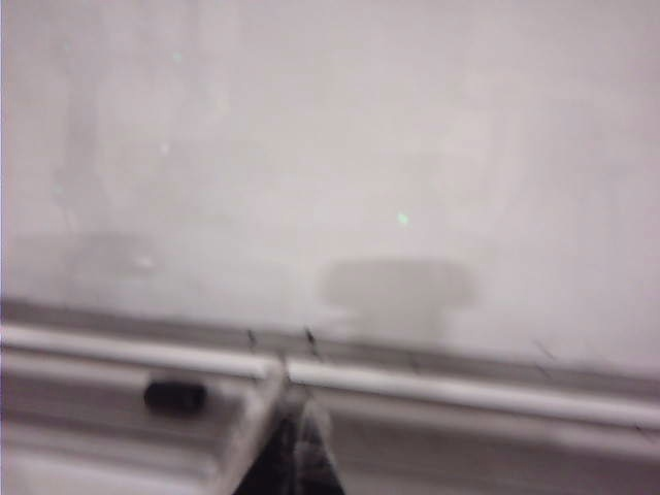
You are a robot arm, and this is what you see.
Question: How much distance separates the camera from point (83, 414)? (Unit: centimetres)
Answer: 28.0cm.

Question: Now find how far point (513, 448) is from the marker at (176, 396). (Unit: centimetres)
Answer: 19.9cm.

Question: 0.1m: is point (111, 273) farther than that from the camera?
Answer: Yes.

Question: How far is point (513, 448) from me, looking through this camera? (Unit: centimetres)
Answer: 26.6cm.

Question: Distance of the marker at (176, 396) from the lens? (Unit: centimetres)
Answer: 28.6cm.

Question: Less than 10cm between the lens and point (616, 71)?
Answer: No.

